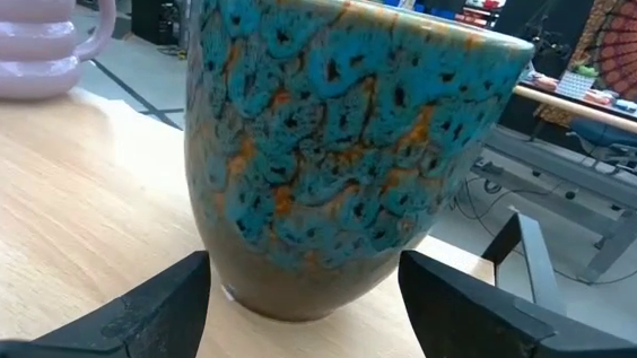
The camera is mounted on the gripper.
Find: distance between gripper tips and the handled purple mug. Report lengths in inches. Answer in JSON.
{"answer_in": 9.7}

